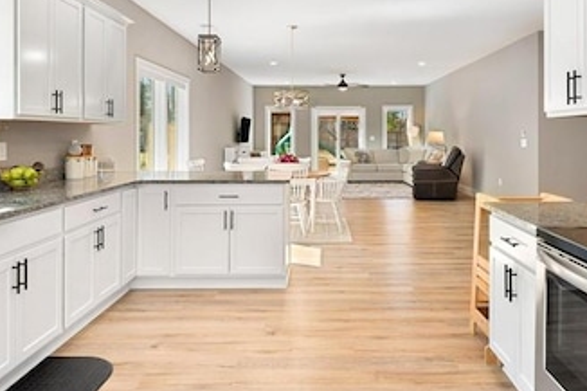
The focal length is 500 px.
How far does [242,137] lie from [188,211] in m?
7.33

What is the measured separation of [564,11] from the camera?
2.35 metres

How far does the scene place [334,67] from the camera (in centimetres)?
991

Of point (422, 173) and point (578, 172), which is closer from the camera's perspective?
point (578, 172)

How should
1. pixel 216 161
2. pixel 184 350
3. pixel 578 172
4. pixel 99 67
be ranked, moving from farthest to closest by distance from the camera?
1. pixel 216 161
2. pixel 578 172
3. pixel 99 67
4. pixel 184 350

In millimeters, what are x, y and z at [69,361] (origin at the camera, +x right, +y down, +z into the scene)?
(-1229, 899, 2976)

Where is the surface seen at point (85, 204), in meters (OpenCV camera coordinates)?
(-1.32, 0.04, 3.32)

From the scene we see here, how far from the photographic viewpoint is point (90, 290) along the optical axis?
3.42 meters

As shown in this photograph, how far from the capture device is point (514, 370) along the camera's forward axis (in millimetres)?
2293

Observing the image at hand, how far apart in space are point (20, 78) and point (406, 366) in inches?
108

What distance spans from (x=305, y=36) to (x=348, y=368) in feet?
17.2

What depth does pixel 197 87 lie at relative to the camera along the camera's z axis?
790cm

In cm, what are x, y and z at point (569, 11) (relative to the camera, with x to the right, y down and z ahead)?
(138, -91, 230)

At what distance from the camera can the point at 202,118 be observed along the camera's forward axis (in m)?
8.31

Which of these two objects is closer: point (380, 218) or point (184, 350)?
point (184, 350)

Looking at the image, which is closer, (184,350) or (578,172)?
(184,350)

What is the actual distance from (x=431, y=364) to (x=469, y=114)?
7.92 meters

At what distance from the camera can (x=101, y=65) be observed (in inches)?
160

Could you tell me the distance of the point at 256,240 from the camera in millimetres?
4100

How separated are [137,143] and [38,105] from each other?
2.35m

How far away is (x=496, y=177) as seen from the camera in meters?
8.48

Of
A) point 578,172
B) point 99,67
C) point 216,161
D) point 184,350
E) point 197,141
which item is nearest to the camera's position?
point 184,350

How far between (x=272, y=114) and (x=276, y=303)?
10645 millimetres
